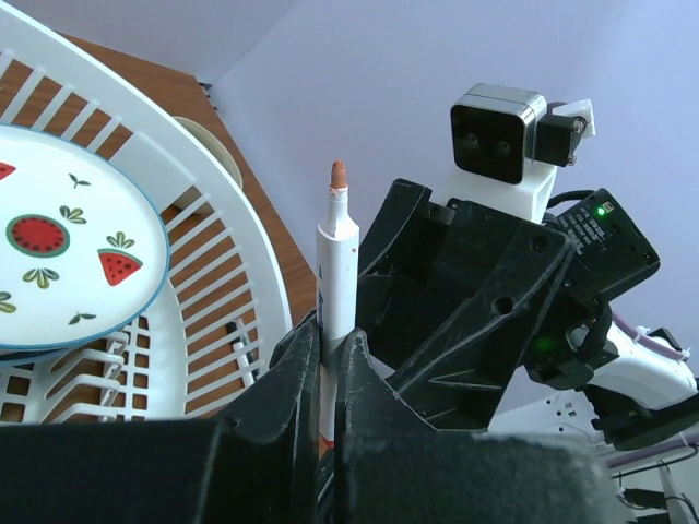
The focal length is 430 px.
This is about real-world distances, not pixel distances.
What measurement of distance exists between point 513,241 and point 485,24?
67.5 cm

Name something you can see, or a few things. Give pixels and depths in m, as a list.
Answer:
- white-barrelled pen (334,262): 0.123 m

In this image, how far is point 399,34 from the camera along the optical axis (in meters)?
0.771

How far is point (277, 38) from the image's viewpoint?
85.4 cm

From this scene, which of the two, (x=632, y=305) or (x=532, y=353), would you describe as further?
(x=632, y=305)

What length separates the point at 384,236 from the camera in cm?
22.1

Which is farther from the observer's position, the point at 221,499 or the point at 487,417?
the point at 487,417

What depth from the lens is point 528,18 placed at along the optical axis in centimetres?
69.3

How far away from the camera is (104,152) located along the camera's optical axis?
1.511ft

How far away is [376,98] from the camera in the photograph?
2.648 ft

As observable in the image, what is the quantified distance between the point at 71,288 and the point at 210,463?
1.182ft

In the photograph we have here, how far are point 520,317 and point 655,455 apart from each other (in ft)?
2.420

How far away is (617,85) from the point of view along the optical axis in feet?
2.187

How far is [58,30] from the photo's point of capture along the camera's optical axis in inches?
23.22

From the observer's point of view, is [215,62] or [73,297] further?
[215,62]

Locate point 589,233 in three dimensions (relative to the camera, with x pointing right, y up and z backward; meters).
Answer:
(0.141, 0.020, -0.255)

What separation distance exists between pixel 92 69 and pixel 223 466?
1.444ft

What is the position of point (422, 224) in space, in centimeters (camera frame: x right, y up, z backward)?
(3.6, 2.3, -23.4)
